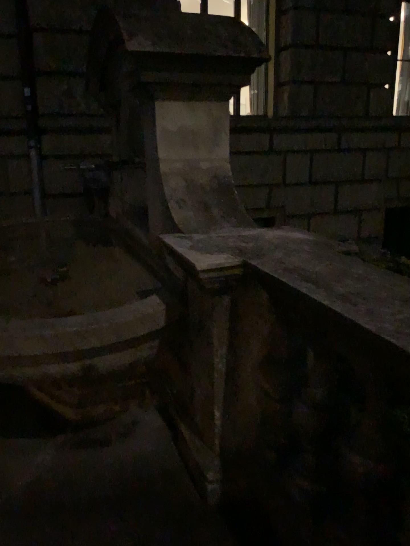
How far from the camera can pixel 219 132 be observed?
7.98 feet

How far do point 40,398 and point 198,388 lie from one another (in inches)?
44.9

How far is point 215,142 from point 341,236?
91 centimetres

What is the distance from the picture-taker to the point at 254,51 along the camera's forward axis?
2.32 metres

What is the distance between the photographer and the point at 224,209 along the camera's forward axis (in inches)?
90.8

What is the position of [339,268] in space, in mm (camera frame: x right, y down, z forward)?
(420, 5, 1414)

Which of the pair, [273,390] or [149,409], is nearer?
[273,390]

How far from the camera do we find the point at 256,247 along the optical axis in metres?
1.71

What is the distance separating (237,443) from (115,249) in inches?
97.8

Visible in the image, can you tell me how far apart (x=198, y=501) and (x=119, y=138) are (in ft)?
8.57

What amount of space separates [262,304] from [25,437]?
59.0 inches

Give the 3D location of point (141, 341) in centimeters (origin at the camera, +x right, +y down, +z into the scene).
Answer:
(-26, 30, 187)

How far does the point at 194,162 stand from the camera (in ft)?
7.87

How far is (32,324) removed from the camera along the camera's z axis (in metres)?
1.70

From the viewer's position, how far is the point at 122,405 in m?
2.55

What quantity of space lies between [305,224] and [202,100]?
85 cm

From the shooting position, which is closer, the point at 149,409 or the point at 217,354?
the point at 217,354

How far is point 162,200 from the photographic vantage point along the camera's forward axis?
8.11 feet

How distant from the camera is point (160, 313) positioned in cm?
188

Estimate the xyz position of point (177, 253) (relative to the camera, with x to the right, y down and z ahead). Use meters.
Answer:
(-0.11, -0.05, 1.79)
